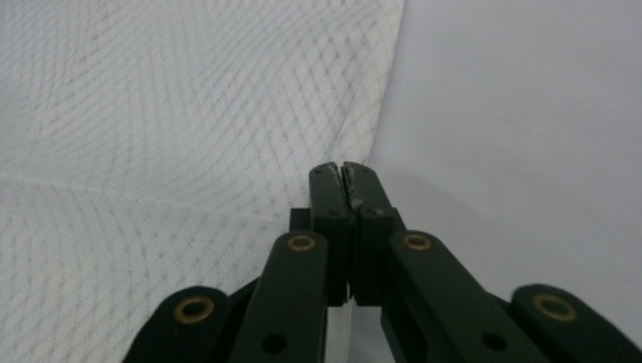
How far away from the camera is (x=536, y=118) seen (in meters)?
0.120

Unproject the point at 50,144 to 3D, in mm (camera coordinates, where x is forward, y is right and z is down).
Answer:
(163, -135, -18)

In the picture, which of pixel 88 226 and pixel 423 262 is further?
pixel 88 226

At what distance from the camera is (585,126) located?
0.116 m

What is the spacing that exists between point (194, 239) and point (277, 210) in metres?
0.031

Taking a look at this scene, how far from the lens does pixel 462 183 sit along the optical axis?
11.5 centimetres

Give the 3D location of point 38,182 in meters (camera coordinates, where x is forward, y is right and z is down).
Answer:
(0.150, -0.130, 0.001)

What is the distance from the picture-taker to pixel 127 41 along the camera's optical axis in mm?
173

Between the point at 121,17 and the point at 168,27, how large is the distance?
0.099 ft

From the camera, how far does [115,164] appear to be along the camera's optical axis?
0.478 ft

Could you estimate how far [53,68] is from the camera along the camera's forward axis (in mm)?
176

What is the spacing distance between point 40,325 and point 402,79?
0.156 metres

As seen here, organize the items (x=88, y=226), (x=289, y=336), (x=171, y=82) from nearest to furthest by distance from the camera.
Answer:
(x=289, y=336) → (x=88, y=226) → (x=171, y=82)

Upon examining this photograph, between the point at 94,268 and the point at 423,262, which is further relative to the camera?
the point at 94,268

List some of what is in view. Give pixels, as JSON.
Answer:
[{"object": "mesh", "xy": [150, 114]}]

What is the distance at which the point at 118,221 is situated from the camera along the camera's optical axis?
12.5 cm

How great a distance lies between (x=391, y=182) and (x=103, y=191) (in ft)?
0.386

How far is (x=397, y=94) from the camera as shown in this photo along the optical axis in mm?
131
